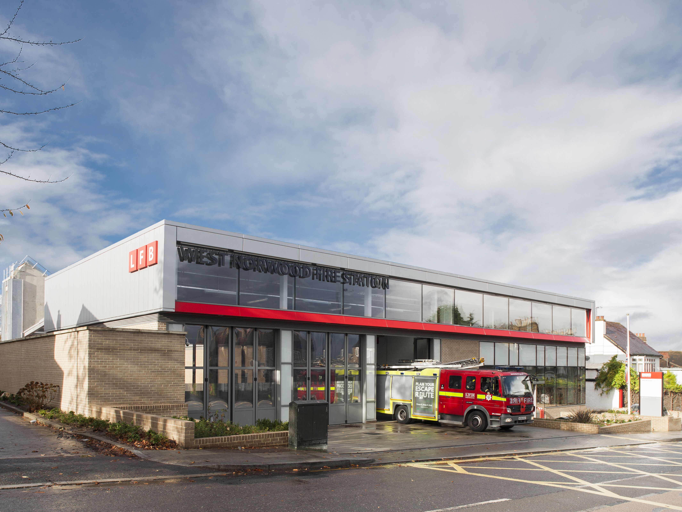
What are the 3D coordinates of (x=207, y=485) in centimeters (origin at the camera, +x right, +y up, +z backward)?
(-223, -384, -951)

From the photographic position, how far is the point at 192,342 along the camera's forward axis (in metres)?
18.9

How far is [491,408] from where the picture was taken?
69.1ft

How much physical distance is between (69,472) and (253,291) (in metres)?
11.1

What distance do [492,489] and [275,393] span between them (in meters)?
12.1

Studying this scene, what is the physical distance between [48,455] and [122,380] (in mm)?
5129

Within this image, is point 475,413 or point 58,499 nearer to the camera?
point 58,499

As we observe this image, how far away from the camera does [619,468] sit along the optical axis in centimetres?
1362

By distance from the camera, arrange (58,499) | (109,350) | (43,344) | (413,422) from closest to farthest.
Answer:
1. (58,499)
2. (109,350)
3. (43,344)
4. (413,422)

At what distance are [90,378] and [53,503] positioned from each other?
27.5 ft

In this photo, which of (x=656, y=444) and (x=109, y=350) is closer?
(x=109, y=350)

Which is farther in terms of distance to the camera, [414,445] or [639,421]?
[639,421]

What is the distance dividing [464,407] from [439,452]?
261 inches

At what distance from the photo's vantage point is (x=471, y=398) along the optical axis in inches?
852

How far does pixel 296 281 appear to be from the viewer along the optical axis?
2194 cm

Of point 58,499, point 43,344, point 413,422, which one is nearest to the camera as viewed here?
point 58,499

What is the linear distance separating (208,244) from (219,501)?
11.8 metres

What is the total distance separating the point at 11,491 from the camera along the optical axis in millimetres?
8328

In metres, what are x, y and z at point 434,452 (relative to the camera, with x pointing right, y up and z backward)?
(2.52, -5.31, -15.50)

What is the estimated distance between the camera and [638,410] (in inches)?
1419

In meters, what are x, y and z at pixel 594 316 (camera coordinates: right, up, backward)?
(16.70, -4.00, -38.11)

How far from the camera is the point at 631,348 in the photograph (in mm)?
49259

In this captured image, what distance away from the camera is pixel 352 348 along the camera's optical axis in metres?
24.4
